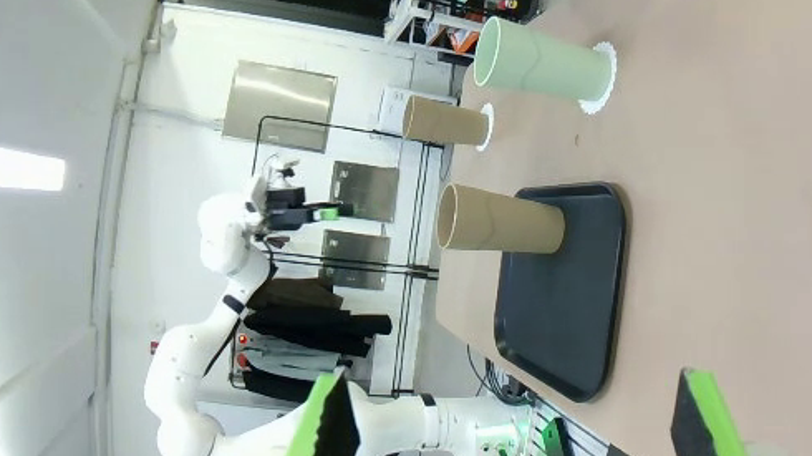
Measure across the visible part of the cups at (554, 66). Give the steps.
Real size ≈ 18.4 cm
Opposite edges: (475, 47), (615, 82)
Size in pixels = √((615 - 475)² + (82 - 47)²) = 144 px
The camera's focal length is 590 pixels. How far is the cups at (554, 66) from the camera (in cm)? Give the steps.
Distance = focal length · real size / size in pixels = 590 · 18.4 / 144 = 75.4 cm
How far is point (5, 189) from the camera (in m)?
2.30
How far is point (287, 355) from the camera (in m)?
4.26
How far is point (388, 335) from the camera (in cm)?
466.3
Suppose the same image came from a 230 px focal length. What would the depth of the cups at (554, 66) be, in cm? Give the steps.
Distance = focal length · real size / size in pixels = 230 · 18.4 / 144 = 29.4 cm
